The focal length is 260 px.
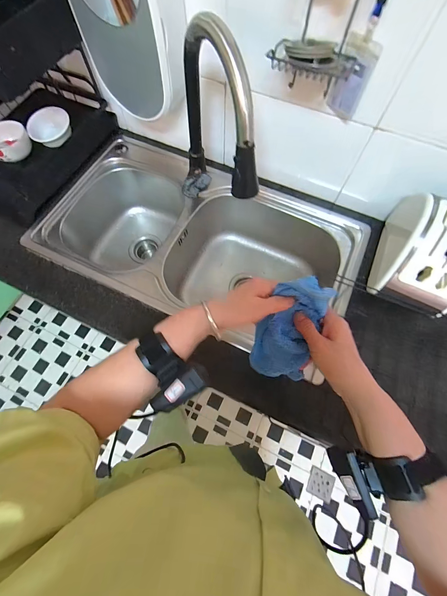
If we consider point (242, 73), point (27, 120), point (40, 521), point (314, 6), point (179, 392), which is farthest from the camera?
point (27, 120)

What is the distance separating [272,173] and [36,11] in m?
0.606

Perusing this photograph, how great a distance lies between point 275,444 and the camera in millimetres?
1164

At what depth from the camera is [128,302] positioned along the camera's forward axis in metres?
0.586

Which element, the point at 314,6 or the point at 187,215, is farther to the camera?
the point at 187,215

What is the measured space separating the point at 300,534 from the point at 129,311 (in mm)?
480

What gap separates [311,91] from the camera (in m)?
0.516

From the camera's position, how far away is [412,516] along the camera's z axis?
0.253m

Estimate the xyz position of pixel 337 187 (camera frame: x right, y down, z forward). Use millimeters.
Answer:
(296, -286, 679)

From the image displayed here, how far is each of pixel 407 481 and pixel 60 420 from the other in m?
0.337

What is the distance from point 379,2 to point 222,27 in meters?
0.239

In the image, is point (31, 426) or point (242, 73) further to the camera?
point (242, 73)

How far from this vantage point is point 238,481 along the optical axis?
29.2cm

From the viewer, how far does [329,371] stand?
310 millimetres

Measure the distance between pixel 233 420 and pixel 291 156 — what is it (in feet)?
3.492

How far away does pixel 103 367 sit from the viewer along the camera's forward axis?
1.017ft

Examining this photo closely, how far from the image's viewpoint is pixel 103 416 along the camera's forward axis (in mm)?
295

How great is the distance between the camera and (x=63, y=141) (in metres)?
0.719

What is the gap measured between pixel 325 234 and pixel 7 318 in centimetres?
149.9

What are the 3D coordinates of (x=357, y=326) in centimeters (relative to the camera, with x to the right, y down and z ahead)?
(30.8, 6.6, 60.0)

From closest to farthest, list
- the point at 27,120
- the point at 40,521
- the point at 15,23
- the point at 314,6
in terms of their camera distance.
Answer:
the point at 40,521 < the point at 314,6 < the point at 15,23 < the point at 27,120

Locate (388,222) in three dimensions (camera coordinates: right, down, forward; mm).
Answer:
(414, -189, 656)

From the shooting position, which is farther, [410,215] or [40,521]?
[410,215]
